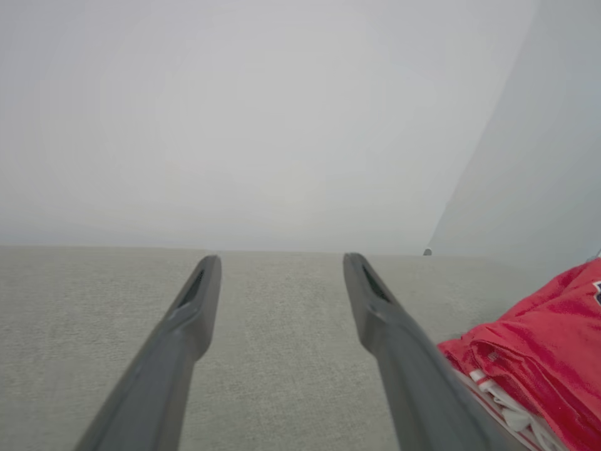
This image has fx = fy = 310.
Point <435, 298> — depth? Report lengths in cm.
Relative to the camera, point <435, 298> sits at a depth of 39.8 cm.
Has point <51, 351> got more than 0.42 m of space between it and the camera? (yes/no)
no
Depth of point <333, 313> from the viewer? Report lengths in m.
The estimated depth of point <333, 313> from the camera is 0.321 m.
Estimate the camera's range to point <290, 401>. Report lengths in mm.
Measured from the camera, point <290, 401> is 223 mm away.
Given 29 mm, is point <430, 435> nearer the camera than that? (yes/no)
no
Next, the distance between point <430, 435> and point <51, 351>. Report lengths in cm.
Straight-line distance, point <430, 435> to point <51, 351>: 26.7 cm.
